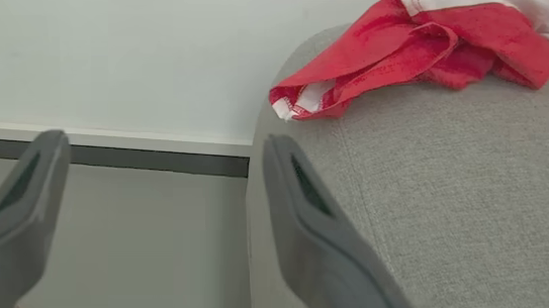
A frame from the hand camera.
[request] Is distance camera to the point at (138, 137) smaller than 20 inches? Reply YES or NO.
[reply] NO
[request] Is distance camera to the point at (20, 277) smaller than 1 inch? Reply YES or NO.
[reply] NO
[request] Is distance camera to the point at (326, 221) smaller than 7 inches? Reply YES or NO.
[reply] YES
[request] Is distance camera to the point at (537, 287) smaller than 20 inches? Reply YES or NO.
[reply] YES
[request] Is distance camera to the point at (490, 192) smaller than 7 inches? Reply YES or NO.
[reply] NO
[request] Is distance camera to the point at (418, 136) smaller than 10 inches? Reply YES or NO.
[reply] NO
